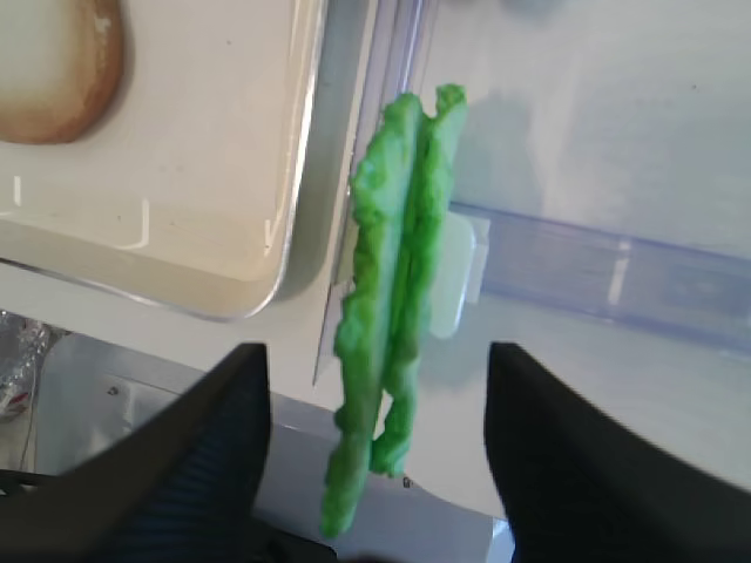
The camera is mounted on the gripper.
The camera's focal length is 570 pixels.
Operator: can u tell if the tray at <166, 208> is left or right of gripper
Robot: Left.
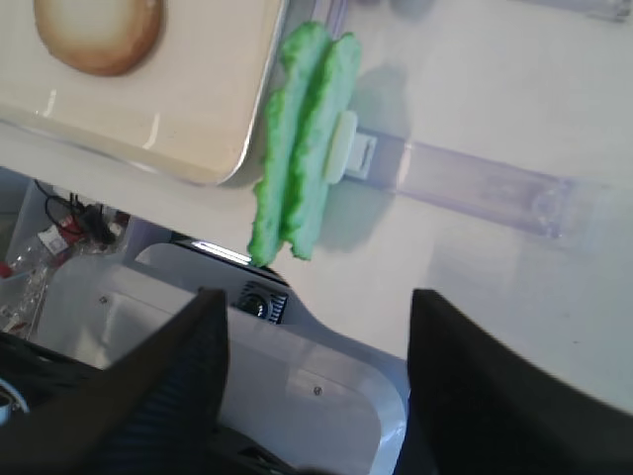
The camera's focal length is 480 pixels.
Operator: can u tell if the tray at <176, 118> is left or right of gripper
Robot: Left.
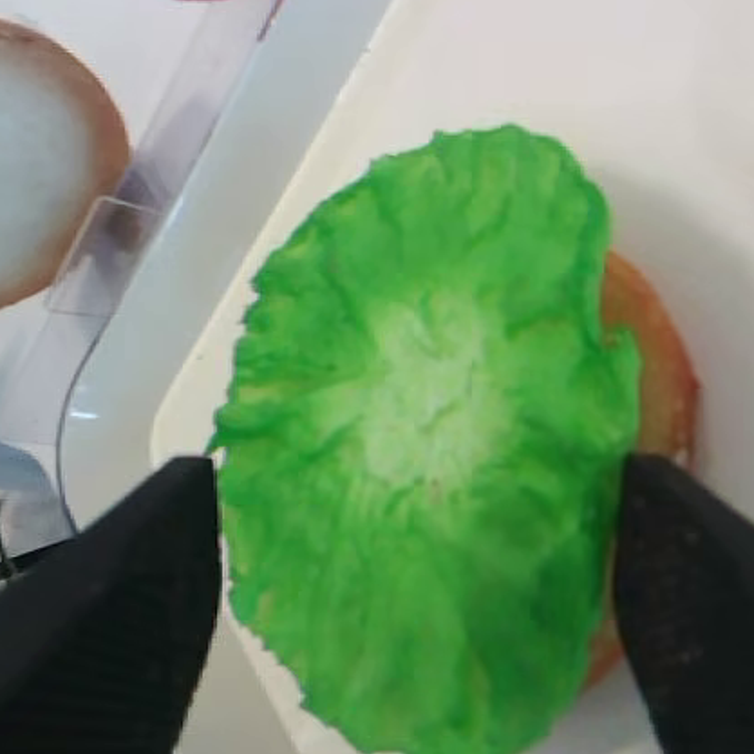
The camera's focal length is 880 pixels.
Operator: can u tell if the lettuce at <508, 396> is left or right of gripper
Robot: Right.
